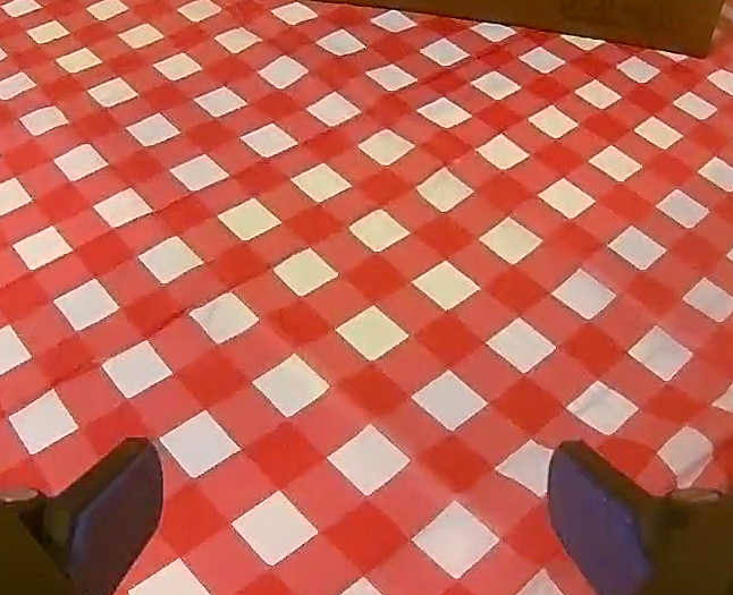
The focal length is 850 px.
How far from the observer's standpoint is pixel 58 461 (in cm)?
36.7

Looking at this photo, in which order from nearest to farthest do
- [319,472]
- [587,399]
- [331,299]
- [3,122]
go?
[319,472] < [587,399] < [331,299] < [3,122]

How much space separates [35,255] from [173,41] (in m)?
0.229

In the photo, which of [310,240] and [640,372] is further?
[310,240]

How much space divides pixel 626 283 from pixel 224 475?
247 mm

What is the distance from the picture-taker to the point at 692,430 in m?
0.389

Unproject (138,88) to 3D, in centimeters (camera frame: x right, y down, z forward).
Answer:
(-15.8, -14.4, 56.2)

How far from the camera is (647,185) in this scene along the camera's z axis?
20.53 inches

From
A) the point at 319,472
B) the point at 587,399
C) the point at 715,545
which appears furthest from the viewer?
the point at 587,399

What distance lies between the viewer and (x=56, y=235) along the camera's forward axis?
1.519 feet

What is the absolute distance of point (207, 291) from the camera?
444 millimetres

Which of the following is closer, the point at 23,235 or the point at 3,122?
the point at 23,235

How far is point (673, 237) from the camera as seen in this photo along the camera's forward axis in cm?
49.1

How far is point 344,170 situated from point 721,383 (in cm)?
25.6

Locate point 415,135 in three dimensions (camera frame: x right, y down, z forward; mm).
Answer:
(32, -105, 541)

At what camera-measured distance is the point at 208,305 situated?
17.22 inches

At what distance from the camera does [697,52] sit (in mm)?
629

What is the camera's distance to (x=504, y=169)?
0.524 meters

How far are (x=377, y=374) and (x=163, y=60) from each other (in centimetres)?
30.9

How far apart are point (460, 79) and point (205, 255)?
0.778ft

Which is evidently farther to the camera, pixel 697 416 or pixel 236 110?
pixel 236 110

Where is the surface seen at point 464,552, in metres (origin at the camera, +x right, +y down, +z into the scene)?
(0.042, 0.110, 0.351)

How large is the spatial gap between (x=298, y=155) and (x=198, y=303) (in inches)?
5.28
